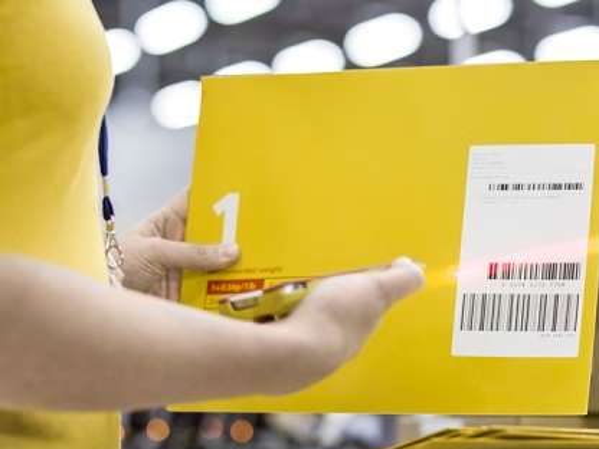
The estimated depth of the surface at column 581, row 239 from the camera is 110.9 cm.
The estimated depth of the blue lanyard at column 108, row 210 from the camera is 115.4 cm.
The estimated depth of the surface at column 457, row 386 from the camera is 110.9 cm.
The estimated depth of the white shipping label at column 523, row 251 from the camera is 111.6 cm.
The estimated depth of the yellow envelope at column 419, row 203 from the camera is 115.6 cm.
